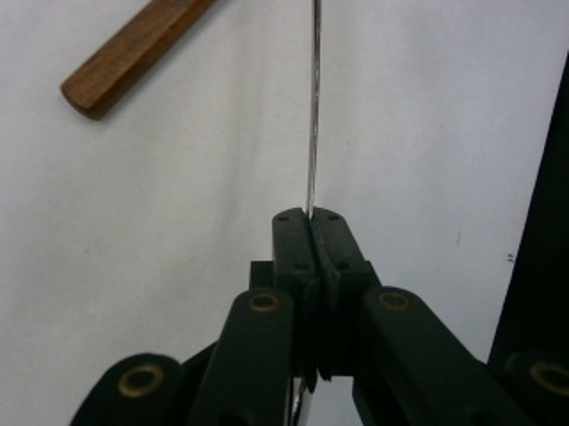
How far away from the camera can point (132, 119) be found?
0.140 metres

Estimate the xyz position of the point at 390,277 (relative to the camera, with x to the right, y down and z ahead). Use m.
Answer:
(0.037, 0.023, 0.138)

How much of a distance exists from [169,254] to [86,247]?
2.9cm

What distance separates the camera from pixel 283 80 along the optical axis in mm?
146

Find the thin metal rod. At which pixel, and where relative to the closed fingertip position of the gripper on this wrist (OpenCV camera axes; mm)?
[313, 107], offset (4, -46, 28)

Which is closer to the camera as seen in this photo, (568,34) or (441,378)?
(441,378)

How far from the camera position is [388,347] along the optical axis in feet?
0.199

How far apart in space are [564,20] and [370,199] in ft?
0.369

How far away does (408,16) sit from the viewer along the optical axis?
15.4cm

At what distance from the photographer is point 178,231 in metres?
0.135

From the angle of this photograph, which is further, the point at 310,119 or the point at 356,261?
the point at 310,119

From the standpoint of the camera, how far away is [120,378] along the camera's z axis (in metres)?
0.054

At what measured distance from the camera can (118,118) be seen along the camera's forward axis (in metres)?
0.140

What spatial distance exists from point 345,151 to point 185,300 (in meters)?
0.078

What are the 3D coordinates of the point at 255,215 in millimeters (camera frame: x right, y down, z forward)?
(-11, 1, 138)

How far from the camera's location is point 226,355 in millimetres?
57

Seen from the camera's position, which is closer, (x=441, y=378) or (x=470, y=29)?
(x=441, y=378)

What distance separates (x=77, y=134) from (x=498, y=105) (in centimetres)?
15.9
